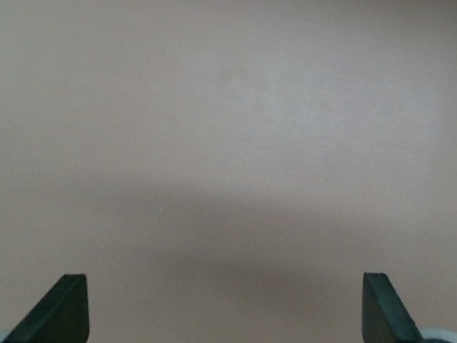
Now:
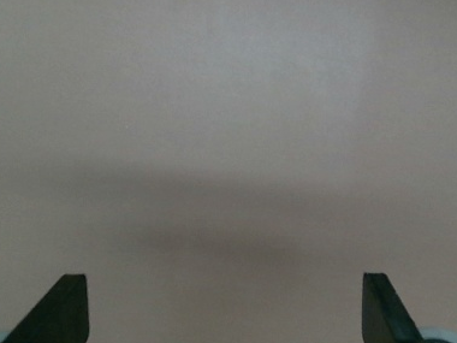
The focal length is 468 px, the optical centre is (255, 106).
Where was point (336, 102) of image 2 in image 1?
[395, 195]
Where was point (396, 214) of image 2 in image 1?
out of view
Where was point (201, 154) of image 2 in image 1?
[240, 246]
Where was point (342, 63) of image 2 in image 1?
[403, 150]
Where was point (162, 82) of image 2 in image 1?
[202, 163]
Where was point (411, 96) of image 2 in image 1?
out of view
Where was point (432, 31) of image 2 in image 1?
out of view
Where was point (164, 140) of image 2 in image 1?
[200, 227]
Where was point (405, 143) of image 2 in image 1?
out of view
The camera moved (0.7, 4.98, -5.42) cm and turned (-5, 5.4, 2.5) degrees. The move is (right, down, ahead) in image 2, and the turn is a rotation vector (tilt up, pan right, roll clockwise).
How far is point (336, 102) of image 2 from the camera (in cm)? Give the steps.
Same point in image 1: (395, 195)
Lens distortion: small
With the camera's turn undone = (395, 195) rotated by (5, -5.4, -2.5) degrees = (349, 147)
Parallax in y = 147 - 102 = 45 px
Pixels from centre = 147 - 106 = 41 px
Depth = (focal length · move down - pixels from centre · move ahead) / parallax = (468 · 4.98 - 41 · (-5.42)) / 45 = (2330.64 - (-222.22)) / 45 = 2552.86 / 45 = 56.7 cm
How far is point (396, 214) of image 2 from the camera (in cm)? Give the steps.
Same point in image 1: out of view, so can't triangulate
Depth by eye ≈ 57.0 cm
